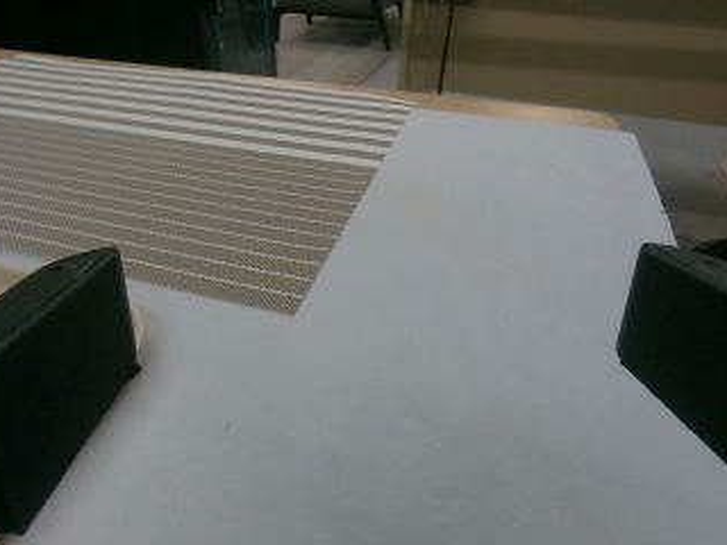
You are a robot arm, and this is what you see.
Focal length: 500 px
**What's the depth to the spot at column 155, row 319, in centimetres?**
21.6

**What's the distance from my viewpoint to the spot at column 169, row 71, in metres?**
0.499

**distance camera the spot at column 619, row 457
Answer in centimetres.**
17.0

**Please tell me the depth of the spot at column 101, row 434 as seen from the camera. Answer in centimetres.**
17.0

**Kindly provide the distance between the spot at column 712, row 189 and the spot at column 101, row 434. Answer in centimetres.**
219.1

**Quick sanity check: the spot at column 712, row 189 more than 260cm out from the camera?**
nope

